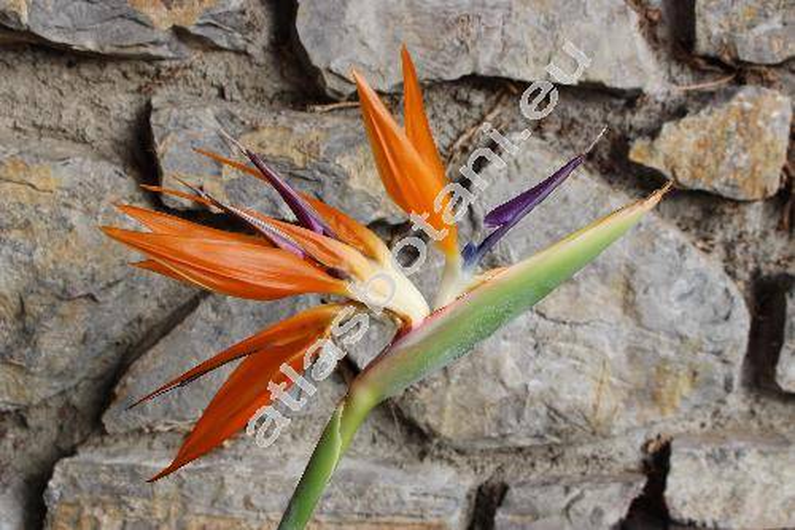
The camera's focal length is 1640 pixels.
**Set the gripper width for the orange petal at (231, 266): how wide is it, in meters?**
0.021 meters.

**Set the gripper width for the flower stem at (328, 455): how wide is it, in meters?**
0.012 meters.

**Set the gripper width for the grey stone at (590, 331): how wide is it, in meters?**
0.211 meters.

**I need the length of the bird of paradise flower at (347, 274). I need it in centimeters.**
25.7 centimeters.

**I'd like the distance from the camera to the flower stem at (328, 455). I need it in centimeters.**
73.2 centimeters.

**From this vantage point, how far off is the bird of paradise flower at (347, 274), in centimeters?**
75.0 centimeters.

